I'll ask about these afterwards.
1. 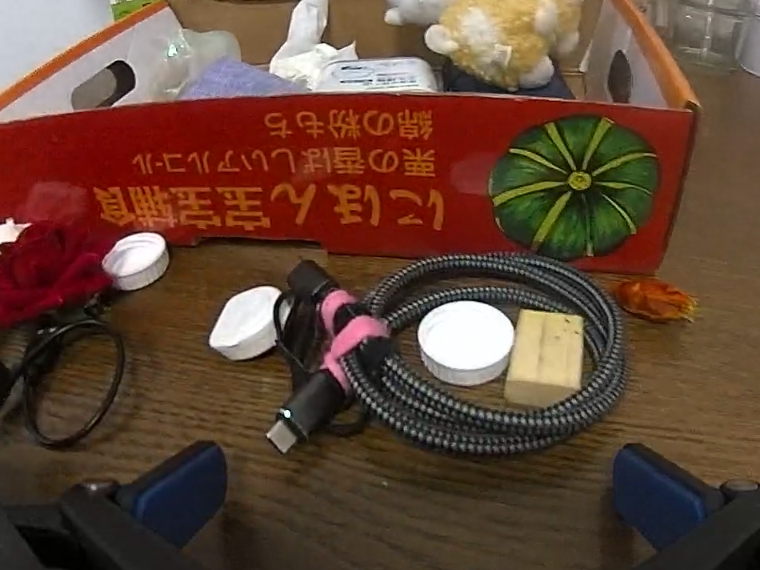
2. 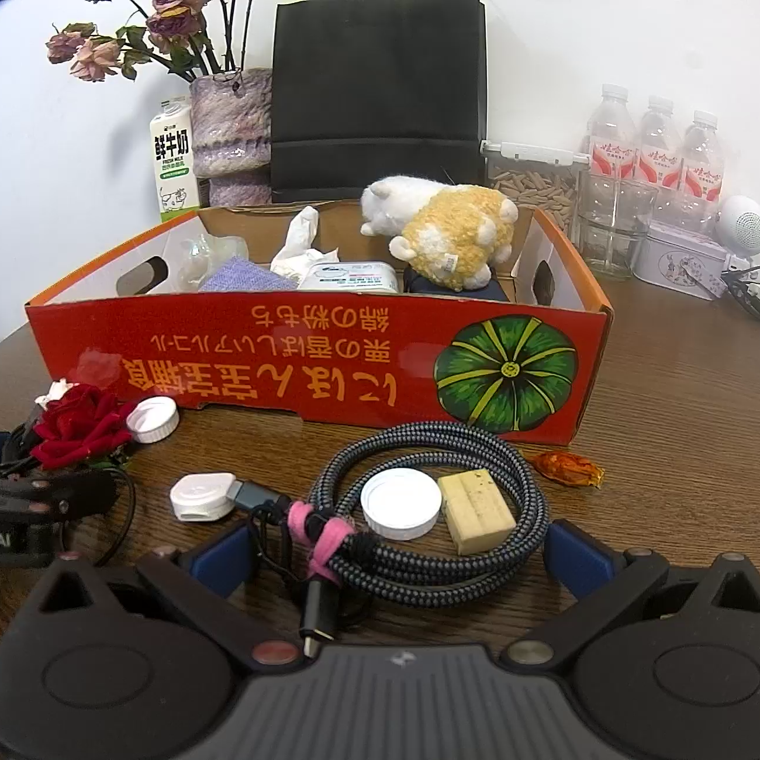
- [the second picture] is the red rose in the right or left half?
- left
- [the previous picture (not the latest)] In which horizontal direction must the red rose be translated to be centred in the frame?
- right
